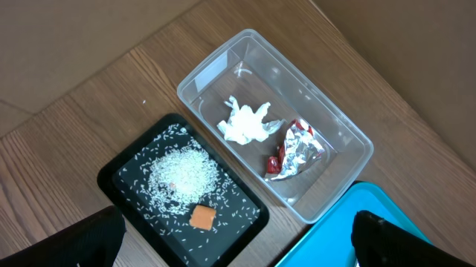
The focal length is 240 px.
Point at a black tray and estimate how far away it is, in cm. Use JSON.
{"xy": [222, 243], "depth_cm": 44.8}
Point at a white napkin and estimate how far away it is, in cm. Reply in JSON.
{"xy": [243, 130], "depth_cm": 45.7}
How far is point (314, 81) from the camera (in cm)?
53.8
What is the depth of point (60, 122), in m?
0.46
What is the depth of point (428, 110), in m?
0.53
